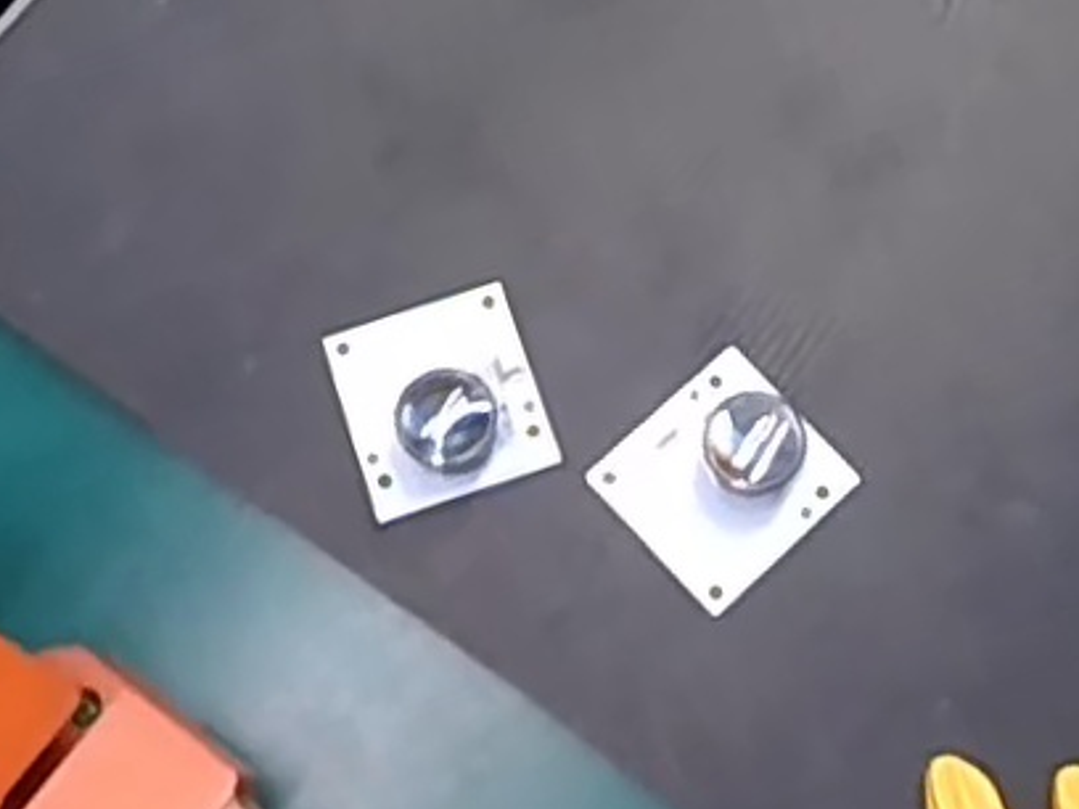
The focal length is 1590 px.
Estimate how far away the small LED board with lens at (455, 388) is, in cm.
36.7
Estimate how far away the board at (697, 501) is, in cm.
36.5
